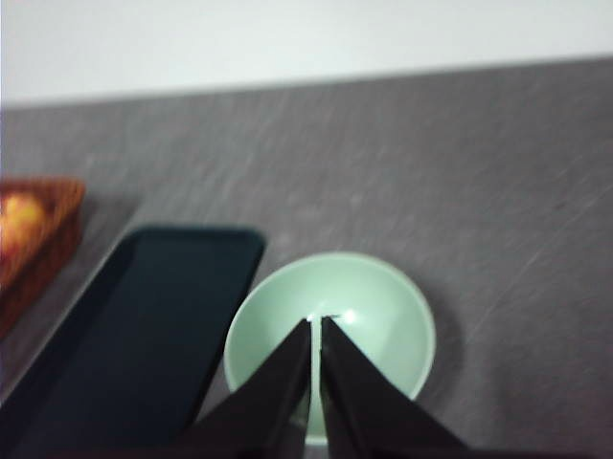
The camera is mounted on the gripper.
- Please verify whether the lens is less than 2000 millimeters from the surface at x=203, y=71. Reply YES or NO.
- YES
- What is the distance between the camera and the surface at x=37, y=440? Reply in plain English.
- The distance between the lens and the surface at x=37, y=440 is 324 millimeters.
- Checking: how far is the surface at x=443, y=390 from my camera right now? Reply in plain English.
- From the lens, the surface at x=443, y=390 is about 299 millimeters away.
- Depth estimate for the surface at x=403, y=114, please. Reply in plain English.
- The depth at the surface at x=403, y=114 is 556 millimeters.
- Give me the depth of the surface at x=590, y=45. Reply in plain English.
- The distance between the lens and the surface at x=590, y=45 is 559 millimeters.
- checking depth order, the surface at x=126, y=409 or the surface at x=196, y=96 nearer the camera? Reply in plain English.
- Weighing the surface at x=126, y=409 against the surface at x=196, y=96 for camera distance, the nearer is the surface at x=126, y=409.
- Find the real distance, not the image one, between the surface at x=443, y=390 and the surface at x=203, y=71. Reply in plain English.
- The vector from the surface at x=443, y=390 to the surface at x=203, y=71 has a length of 619 millimeters.
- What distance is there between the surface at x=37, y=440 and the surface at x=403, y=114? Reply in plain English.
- The real-world distance between the surface at x=37, y=440 and the surface at x=403, y=114 is approximately 501 millimeters.
